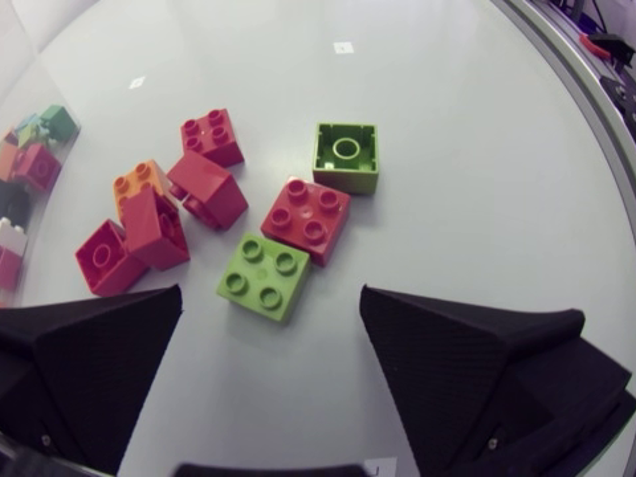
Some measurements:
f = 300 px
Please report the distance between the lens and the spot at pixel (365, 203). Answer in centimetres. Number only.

15.6

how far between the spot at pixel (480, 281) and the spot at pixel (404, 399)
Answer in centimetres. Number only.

8.3

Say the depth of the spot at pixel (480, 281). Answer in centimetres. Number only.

13.6

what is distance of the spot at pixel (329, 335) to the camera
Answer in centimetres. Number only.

13.2

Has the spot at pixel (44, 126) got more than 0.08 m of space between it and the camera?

Yes.

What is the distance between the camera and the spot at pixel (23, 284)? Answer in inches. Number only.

5.7

